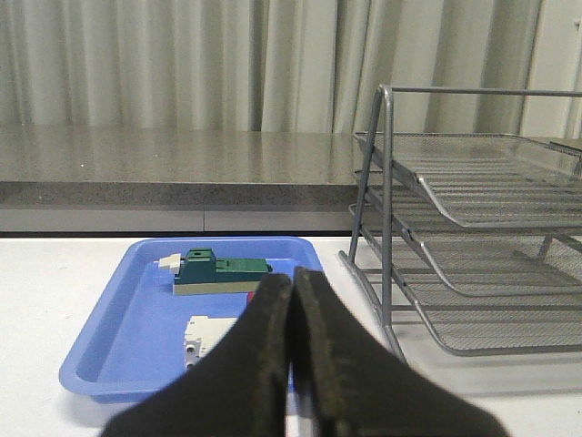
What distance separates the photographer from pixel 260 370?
0.241 feet

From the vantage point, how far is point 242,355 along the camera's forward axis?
0.261 feet

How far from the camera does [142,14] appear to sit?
1.114 meters

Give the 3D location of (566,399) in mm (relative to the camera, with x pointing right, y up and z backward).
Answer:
(252, -184, -410)

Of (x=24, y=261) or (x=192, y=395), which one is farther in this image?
(x=24, y=261)

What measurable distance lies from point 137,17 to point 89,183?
60.8 centimetres

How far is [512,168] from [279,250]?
1.148 feet

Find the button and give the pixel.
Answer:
(251, 295)

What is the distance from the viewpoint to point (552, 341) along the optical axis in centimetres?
47.7

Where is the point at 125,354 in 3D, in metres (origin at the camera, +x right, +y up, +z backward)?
(-0.164, -0.155, -0.445)

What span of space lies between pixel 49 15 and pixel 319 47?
0.679 m

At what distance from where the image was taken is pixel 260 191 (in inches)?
29.01

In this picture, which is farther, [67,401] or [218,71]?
[218,71]

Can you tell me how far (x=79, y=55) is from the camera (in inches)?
45.25

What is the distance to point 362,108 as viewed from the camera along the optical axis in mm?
1216

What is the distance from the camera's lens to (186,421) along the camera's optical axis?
0.060m

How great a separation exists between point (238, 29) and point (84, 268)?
76.3 centimetres

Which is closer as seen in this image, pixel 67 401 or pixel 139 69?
pixel 67 401

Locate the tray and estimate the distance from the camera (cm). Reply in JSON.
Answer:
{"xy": [128, 329], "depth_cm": 48.7}
